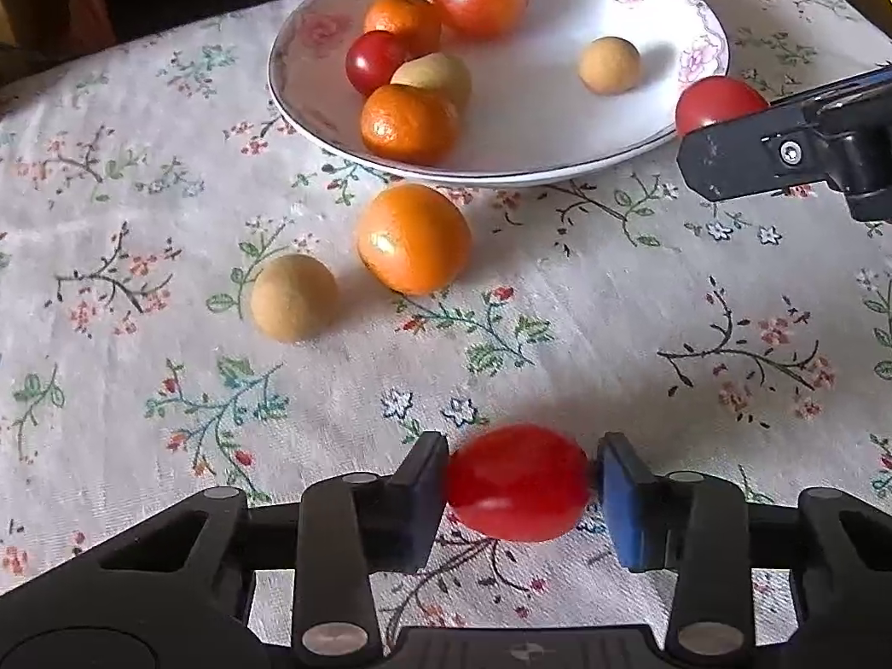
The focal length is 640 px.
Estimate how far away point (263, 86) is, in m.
0.27
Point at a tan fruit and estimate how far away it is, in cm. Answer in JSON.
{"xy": [293, 297], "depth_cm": 17.3}
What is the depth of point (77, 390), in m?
0.17
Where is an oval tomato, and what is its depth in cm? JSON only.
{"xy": [518, 481], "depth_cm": 13.2}
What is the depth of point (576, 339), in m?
0.19
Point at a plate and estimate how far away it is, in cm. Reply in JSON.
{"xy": [699, 21], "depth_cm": 24.2}
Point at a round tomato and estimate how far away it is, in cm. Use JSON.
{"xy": [716, 102], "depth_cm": 15.2}
